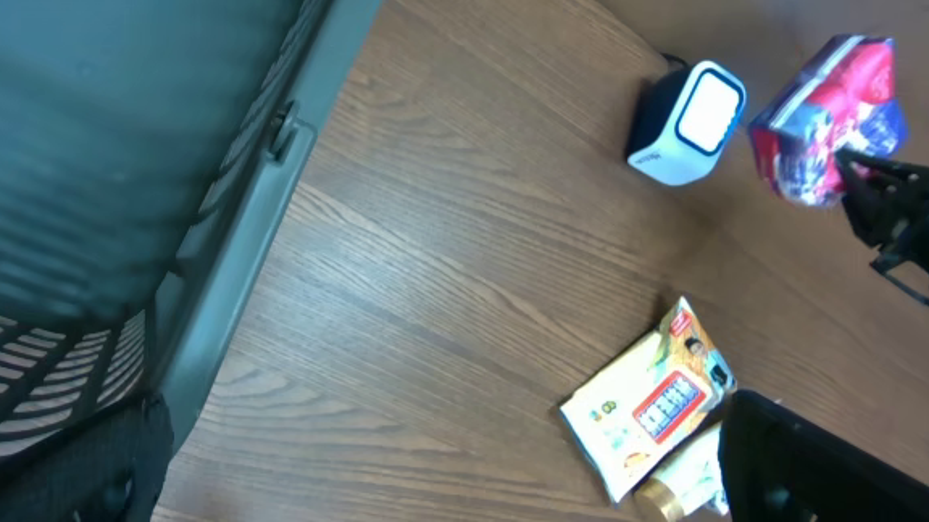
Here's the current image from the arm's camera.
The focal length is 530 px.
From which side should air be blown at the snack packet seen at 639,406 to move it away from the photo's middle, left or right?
left
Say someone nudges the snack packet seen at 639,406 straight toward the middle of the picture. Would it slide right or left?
left
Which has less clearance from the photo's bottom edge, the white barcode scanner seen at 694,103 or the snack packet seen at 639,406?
the snack packet
